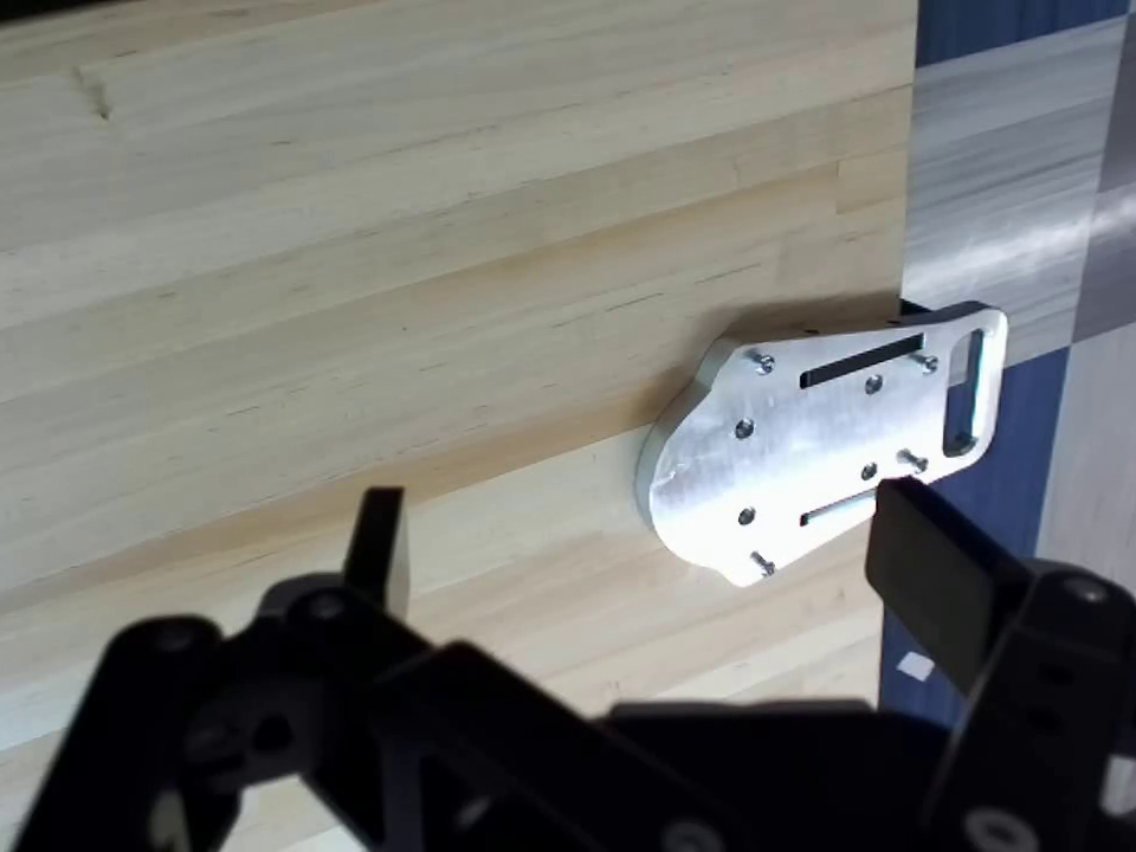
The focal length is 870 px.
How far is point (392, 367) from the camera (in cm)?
47.2
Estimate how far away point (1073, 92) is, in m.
1.313
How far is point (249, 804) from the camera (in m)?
0.572
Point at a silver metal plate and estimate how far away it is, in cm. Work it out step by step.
Pixel: (806, 415)
Edges: (645, 511), (1004, 315)
Apparent size = √((1004 − 645)² + (511 − 315)²) = 409 px
True size ≈ 27.0 cm
Distance = focal length × true size / apparent size = 870 × 27.0 / 409 = 57.4 cm
